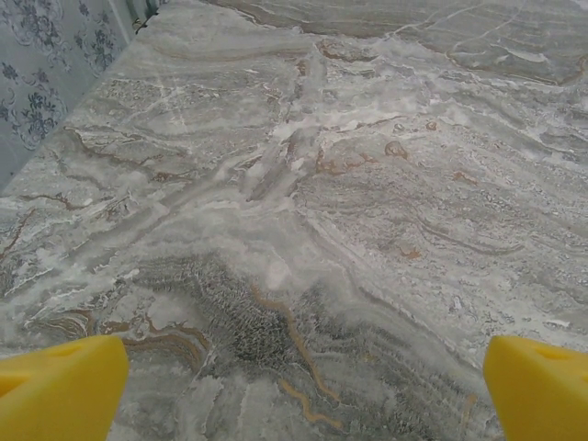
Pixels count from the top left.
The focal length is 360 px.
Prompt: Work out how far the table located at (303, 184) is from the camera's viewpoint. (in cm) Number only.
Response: 21.0

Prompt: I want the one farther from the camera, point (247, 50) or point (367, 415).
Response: point (247, 50)

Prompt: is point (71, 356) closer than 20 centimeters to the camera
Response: yes

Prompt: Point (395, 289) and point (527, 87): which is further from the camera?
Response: point (527, 87)

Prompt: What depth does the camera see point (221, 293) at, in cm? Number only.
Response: 17.0

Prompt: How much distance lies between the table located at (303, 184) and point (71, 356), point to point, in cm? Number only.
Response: 15.1

